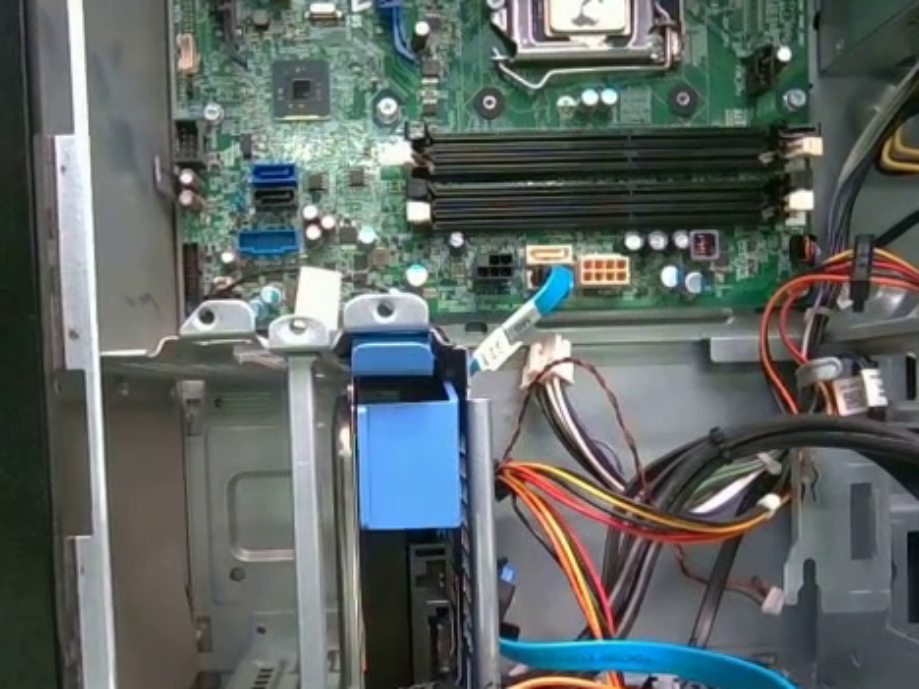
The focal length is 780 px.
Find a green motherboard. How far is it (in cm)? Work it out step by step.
Location: (328, 63)
Edge pixels: (175, 132), (778, 132)
Apparent size = 778 − 175 = 603 px
Real size ≈ 22.9 cm
Depth = focal length × real size ÷ apparent size = 780 × 22.9 ÷ 603 = 29.6 cm
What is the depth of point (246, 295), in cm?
30.0
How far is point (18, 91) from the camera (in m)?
0.142
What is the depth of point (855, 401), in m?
0.272
